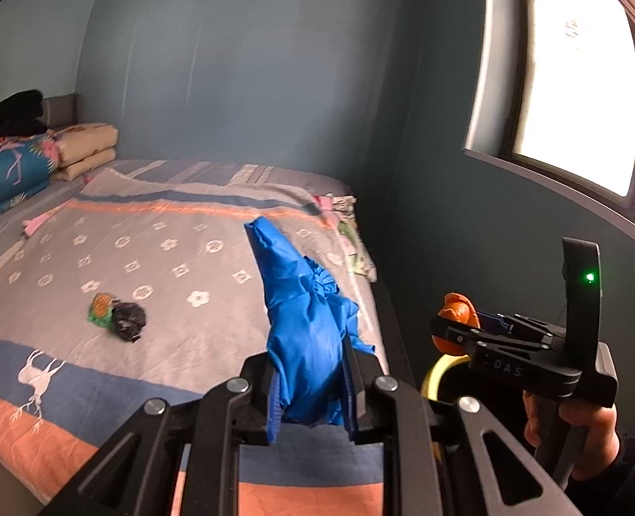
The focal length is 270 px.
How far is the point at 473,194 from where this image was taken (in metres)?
0.80

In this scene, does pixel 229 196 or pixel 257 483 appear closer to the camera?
pixel 257 483

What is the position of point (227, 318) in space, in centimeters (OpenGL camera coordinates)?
(-16.9, -11.4, -48.5)

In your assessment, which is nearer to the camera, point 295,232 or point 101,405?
point 101,405

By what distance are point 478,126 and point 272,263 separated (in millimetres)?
1058

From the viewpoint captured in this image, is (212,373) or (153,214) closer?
(212,373)

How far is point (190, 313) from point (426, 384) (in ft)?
1.41

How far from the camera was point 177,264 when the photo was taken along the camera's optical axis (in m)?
0.59

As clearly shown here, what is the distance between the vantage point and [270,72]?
4.607 ft

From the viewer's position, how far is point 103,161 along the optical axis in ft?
4.60

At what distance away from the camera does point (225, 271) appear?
60.2 centimetres

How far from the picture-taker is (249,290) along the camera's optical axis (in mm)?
568

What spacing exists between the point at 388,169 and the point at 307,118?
620 mm

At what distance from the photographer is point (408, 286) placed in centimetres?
125.0

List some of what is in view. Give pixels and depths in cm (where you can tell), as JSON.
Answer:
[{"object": "green wrapper", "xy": [100, 308], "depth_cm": 38.0}, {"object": "window", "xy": [575, 88]}, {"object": "bed", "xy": [176, 240], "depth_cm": 66.7}, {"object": "orange peel", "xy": [456, 315]}, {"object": "crumpled black bag", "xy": [130, 319], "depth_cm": 36.3}, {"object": "knotted blue plastic bag", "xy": [304, 319], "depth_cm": 9.9}]

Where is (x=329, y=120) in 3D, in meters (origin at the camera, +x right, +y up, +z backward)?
(0.080, 0.862, -1.561)

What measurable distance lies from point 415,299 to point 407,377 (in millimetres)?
353

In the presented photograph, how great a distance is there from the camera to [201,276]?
57.2cm
